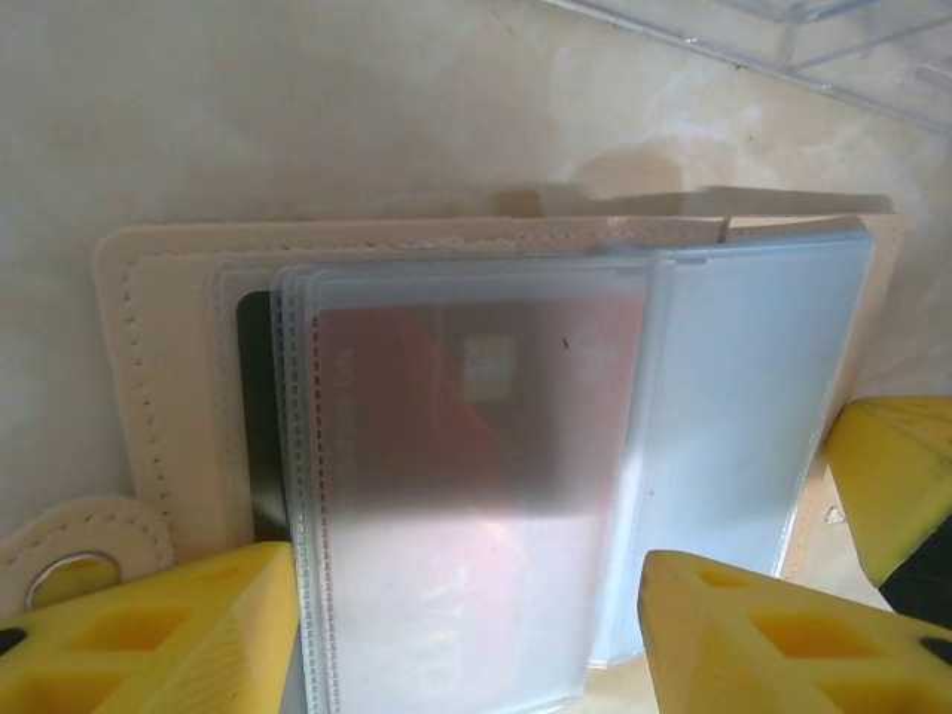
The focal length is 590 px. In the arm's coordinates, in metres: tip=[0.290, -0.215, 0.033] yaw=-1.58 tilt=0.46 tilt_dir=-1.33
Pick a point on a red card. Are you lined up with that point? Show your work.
Red card: pixel (476, 432)
Going straight down, the gripper lands at: (445, 539)
Gap right in the picture ≈ 0.006 m
Gap up in the picture ≈ 0.020 m
Picture right, in the arm's axes = (cos(yaw), sin(yaw)) = (cos(-1.58), sin(-1.58)) = (-0.009, -1.000)
Picture up, in the arm's axes = (-sin(yaw), cos(yaw)) = (1.000, -0.009)
Move = gap right · picture right + gap up · picture up = 0.006 · (-0.009, -1.000) + 0.020 · (1.000, -0.009) = (0.020, -0.006) m
Target = tip + move = (0.290, -0.215) + (0.020, -0.006) = (0.310, -0.221) m
Distance to move = √(0.020² + (-0.006)²) = 0.021 m
Lined up (within 0.02 m)? 0.021 ≥ 0.02, so no
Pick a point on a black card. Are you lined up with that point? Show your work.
Black card: pixel (256, 417)
Going straight down, the gripper lands at: (445, 539)
Gap right in the picture ≈ -0.028 m
Gap up in the picture ≈ 0.027 m
Picture right, in the arm's axes = (cos(yaw), sin(yaw)) = (cos(-1.58), sin(-1.58)) = (-0.009, -1.000)
Picture up, in the arm's axes = (-sin(yaw), cos(yaw)) = (1.000, -0.009)
Move = gap right · picture right + gap up · picture up = -0.028 · (-0.009, -1.000) + 0.027 · (1.000, -0.009) = (0.027, 0.028) m
Target = tip + move = (0.290, -0.215) + (0.027, 0.028) = (0.317, -0.187) m
Distance to move = √(0.027² + 0.028²) = 0.039 m
Lined up (within 0.02 m)? 0.039 ≥ 0.02, so no
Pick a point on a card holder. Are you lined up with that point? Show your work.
Card holder: pixel (164, 371)
Going straight down, the gripper lands at: (445, 539)
Gap right in the picture ≈ -0.039 m
Gap up in the picture ≈ 0.035 m
Picture right, in the arm's axes = (cos(yaw), sin(yaw)) = (cos(-1.58), sin(-1.58)) = (-0.009, -1.000)
Picture up, in the arm's axes = (-sin(yaw), cos(yaw)) = (1.000, -0.009)
Move = gap right · picture right + gap up · picture up = -0.039 · (-0.009, -1.000) + 0.035 · (1.000, -0.009) = (0.035, 0.039) m
Target = tip + move = (0.290, -0.215) + (0.035, 0.039) = (0.325, -0.176) m
Distance to move = √(0.035² + 0.039²) = 0.052 m
Lined up (within 0.02 m)? 0.052 ≥ 0.02, so no
